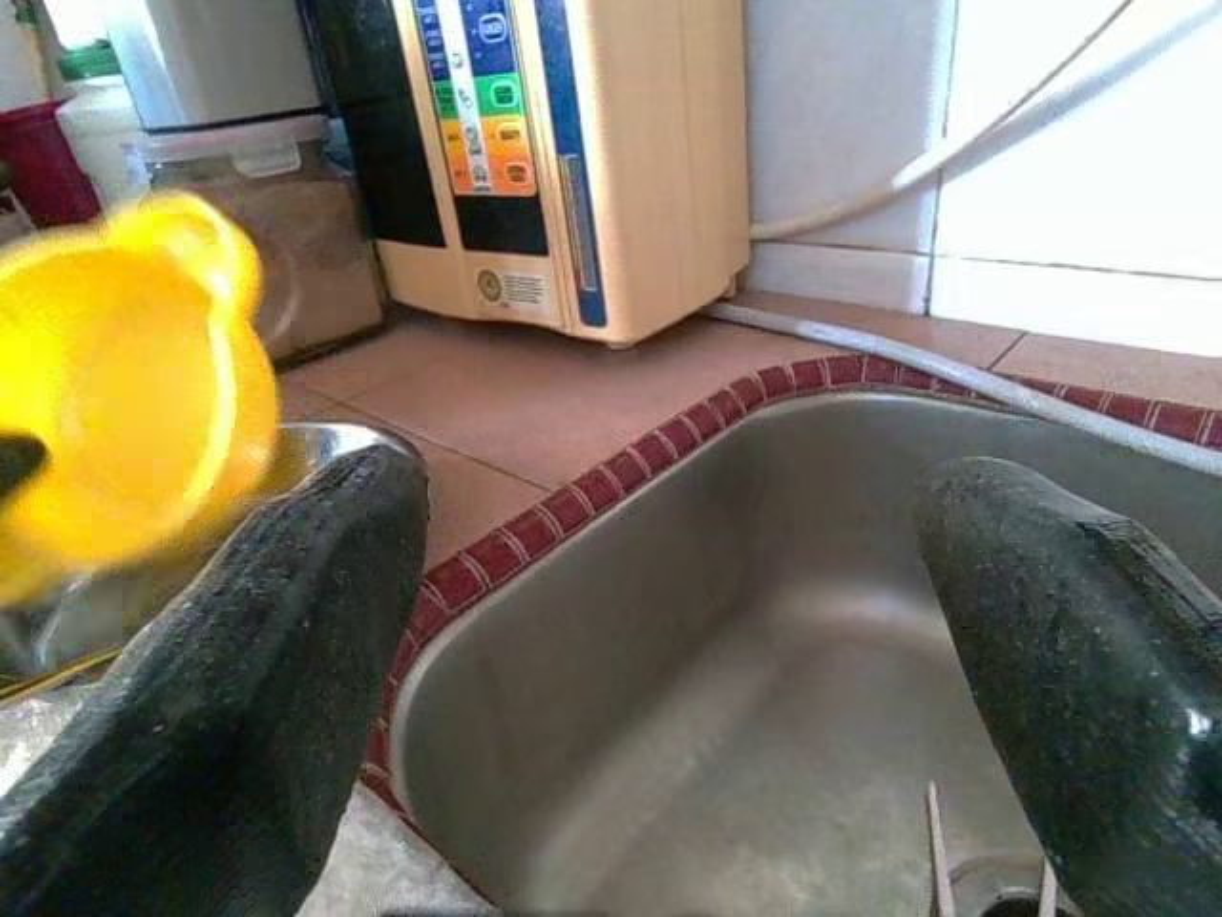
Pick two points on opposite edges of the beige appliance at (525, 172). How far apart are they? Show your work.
True size ≈ 24.3 cm
Opposite edges: (358, 172), (745, 172)
Size in pixels = 745 - 358 = 387 px
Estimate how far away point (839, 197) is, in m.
0.45
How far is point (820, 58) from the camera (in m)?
0.42
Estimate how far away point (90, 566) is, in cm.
21.3
